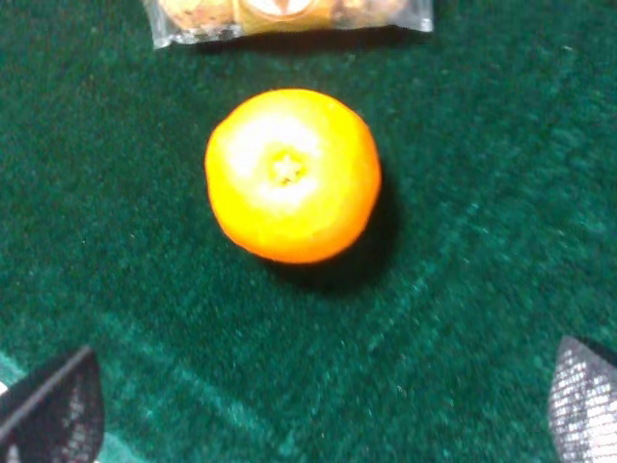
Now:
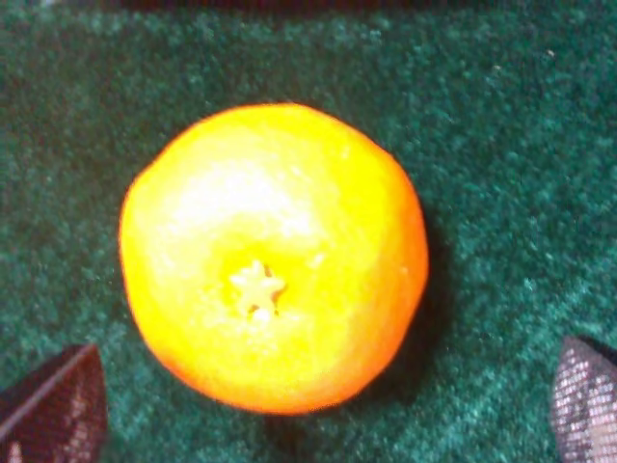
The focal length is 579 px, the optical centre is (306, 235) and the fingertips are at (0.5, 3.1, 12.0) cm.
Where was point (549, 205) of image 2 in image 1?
[451, 157]
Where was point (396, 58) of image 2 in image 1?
[358, 77]
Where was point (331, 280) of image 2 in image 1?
[327, 163]
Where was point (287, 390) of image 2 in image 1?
[304, 229]
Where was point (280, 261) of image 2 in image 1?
[300, 155]
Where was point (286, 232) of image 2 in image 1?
[303, 139]
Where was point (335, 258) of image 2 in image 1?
[329, 152]
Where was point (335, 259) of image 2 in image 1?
[329, 152]
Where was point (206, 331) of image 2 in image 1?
[259, 195]
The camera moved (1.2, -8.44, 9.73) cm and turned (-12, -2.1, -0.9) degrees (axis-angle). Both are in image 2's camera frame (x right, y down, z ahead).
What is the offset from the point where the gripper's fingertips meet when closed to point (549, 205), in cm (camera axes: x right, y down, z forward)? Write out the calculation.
Same point in image 1: (451, 157)
Lens distortion: small
With the camera's turn undone = (451, 157) rotated by (12, 2.1, 0.9) degrees = (484, 29)
Disparity in y = 29 − 205 = -176 px
Pixels from centre = 29 − 235 = -206 px
Depth = (focal length × move down − pixels from centre × move ahead) / disparity = (579 × (-8.44) − (-206) × 9.73) / (-176) = (-4886.76 − (-2004.38)) / (-176) = -2882.38 / (-176) = 16.4 cm
Right of the camera = (x − centre x) × depth / focal length = (549 − 306) × 16.4 / 579 = 6.9 cm
Down from the camera = (y − centre y) × depth / focal length = (205 − 235) × 16.4 / 579 = -0.8 cm
From the fingertips = (right, down, depth) − fingertips = (6.9, -0.8, 16.4) − (0.5, 3.1, 12.0) = (6.4, -3.9, 4.4) cm
Between the fingers? no
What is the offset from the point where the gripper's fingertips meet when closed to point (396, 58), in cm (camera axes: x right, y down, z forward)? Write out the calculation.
Same point in image 1: (358, 77)
Lens distortion: small
With the camera's turn undone = (358, 77) rotated by (12, 2.1, 0.9) degrees = (389, -63)
Disparity in y = -63 − 58 = -121 px
Pixels from centre = -63 − 235 = -298 px
Depth = (focal length × move down − pixels from centre × move ahead) / disparity = (579 × (-8.44) − (-298) × 9.73) / (-121) = (-4886.76 − (-2899.54)) / (-121) = -1987.22 / (-121) = 16.4 cm
Right of the camera = (x − centre x) × depth / focal length = (396 − 306) × 16.4 / 579 = 2.5 cm
Down from the camera = (y − centre y) × depth / focal length = (58 − 235) × 16.4 / 579 = -5.0 cm
From the fingertips = (right, down, depth) − fingertips = (2.5, -5.0, 16.4) − (0.5, 3.1, 12.0) = (2.0, -8.1, 4.4) cm
Between the fingers? no
